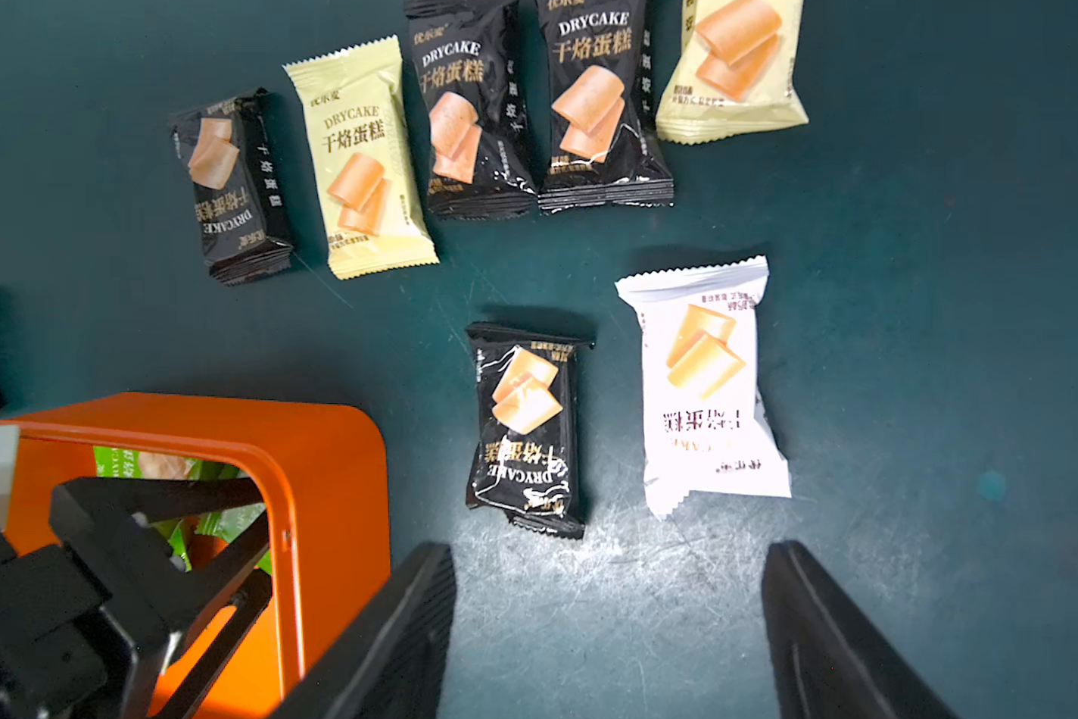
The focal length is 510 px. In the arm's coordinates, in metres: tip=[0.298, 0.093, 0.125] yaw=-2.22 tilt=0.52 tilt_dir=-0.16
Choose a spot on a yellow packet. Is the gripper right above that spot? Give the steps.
Yellow packet: pixel (346, 85)
Going straight down, the gripper lands at: (657, 432)
Error right in the image ≈ -0.138 m
Error up in the image ≈ 0.135 m
Image right, in the arm's axes = (cos(yaw), sin(yaw)) = (cos(-2.22), sin(-2.22)) = (-0.605, -0.797)
Image up, in the arm's axes = (-sin(yaw), cos(yaw)) = (0.797, -0.605)
Move = error right × image right + error up × image up = -0.138 × (-0.605, -0.797) + 0.135 × (0.797, -0.605) = (0.191, 0.028) m
New position = tip + move = (0.298, 0.093) + (0.191, 0.028) = (0.489, 0.121) m
Length of the move = √(0.191² + 0.028²) = 0.193 m
Lined up (within 0.02 m)? 0.193 ≥ 0.02, so no
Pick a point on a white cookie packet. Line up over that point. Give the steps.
White cookie packet: pixel (709, 436)
Going straight down, the gripper lands at: (657, 432)
Error right in the image ≈ 0.019 m
Error up in the image ≈ 0.001 m
Image right, in the arm's axes = (cos(yaw), sin(yaw)) = (cos(-2.22), sin(-2.22)) = (-0.605, -0.797)
Image up, in the arm's axes = (-sin(yaw), cos(yaw)) = (0.797, -0.605)
Move = error right × image right + error up × image up = 0.019 × (-0.605, -0.797) + 0.001 × (0.797, -0.605) = (-0.011, -0.016) m
New position = tip + move = (0.298, 0.093) + (-0.011, -0.016) = (0.287, 0.077) m
Length of the move = √((-0.011)² + (-0.016)²) = 0.019 m
Lined up before the move (within 0.02 m)? 0.019 < 0.02, so yes
